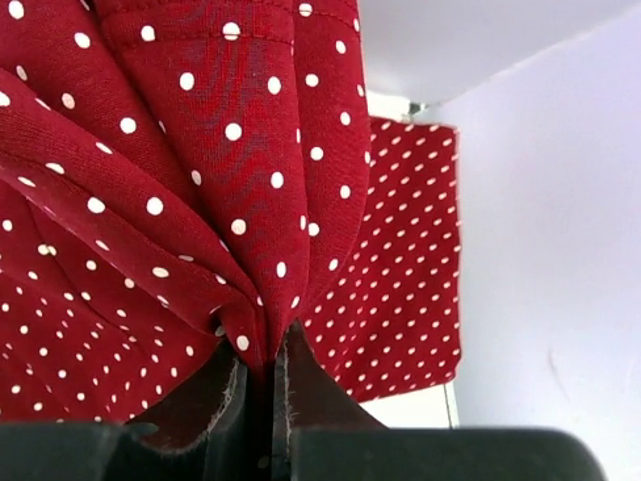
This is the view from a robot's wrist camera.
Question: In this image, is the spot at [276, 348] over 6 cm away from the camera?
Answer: yes

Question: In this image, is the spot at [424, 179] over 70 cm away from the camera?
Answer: no

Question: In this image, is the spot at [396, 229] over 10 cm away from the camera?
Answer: yes

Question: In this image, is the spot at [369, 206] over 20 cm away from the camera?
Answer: yes

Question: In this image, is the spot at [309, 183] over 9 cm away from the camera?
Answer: yes

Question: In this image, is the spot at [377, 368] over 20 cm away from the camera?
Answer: yes

